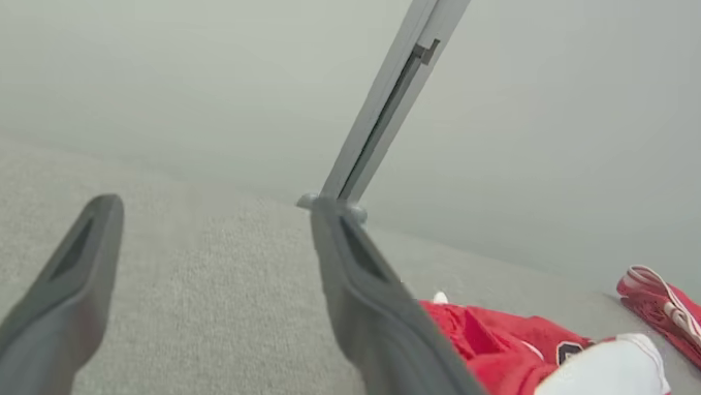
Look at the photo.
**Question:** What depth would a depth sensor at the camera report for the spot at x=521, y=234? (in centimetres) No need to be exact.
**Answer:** 91 cm.

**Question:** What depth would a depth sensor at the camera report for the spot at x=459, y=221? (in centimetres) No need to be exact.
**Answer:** 87 cm.

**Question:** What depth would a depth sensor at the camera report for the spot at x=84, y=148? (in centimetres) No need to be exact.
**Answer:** 67 cm.

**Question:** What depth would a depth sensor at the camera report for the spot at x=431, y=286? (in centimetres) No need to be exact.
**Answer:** 43 cm.

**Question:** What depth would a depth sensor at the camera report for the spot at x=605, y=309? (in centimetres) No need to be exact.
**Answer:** 56 cm.

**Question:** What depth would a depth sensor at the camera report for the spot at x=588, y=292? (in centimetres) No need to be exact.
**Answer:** 58 cm.

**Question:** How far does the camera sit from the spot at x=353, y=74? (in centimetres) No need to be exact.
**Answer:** 70 cm.

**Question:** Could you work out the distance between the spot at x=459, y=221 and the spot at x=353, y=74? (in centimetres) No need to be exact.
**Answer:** 31 cm.

